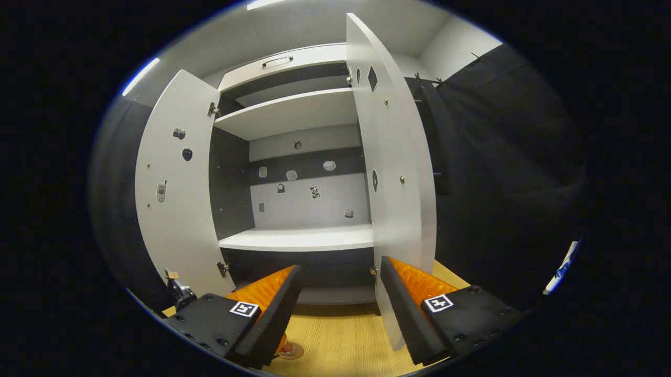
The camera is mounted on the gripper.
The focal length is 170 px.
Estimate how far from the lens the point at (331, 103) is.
46.3 cm.
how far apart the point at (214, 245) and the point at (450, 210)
112.2 cm.
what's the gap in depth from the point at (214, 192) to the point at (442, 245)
33.0 cm.
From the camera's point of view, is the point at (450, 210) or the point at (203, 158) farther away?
The point at (450, 210).
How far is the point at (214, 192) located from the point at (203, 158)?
14.0 cm.
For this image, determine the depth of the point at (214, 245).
42.5 cm.
